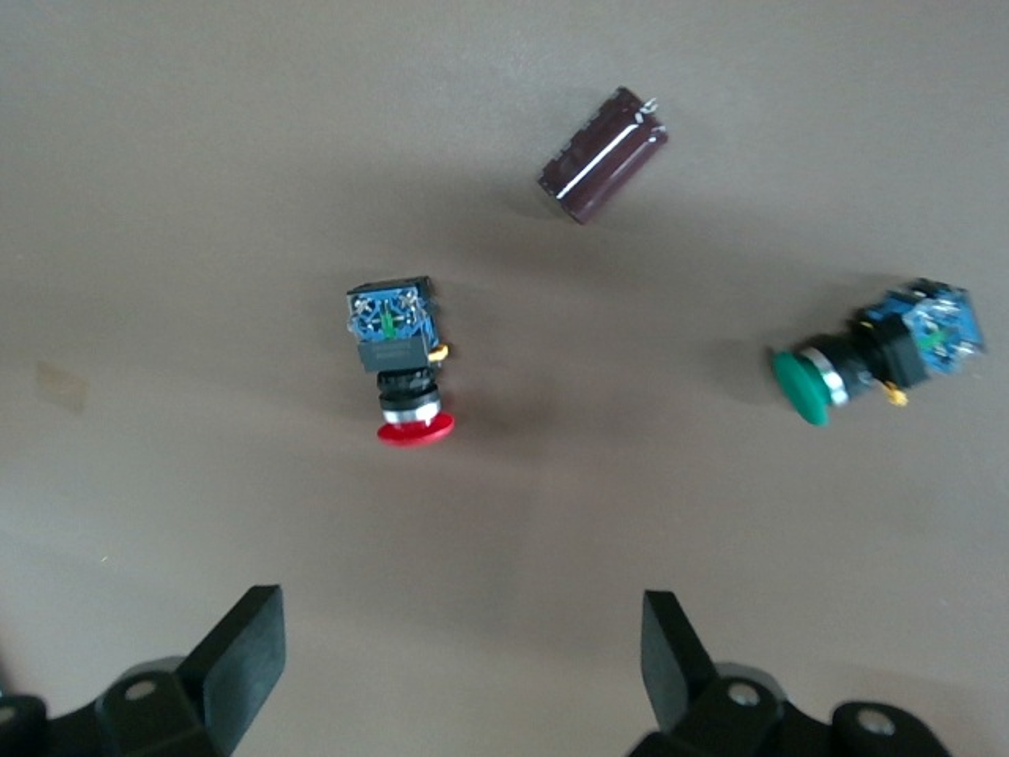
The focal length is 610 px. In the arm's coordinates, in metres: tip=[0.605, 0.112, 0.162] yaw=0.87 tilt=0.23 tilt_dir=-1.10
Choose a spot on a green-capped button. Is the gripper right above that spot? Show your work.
Green-capped button: at (875, 361)
Going straight down, the gripper lands at: (512, 394)
Error right in the picture ≈ 0.165 m
Error up in the picture ≈ 0.028 m
Picture right, in the arm's axes = (cos(yaw), sin(yaw)) = (cos(0.87), sin(0.87)) = (0.645, 0.764)
Picture up, in the arm's axes = (-sin(yaw), cos(yaw)) = (-0.764, 0.645)
Move = error right · picture right + error up · picture up = 0.165 · (0.645, 0.764) + 0.028 · (-0.764, 0.645) = (0.085, 0.144) m
New position = tip + move = (0.605, 0.112) + (0.085, 0.144) = (0.690, 0.256) m
Length of the move = √(0.085² + 0.144²) = 0.167 m
Lined up (within 0.02 m)? 0.167 ≥ 0.02, so no
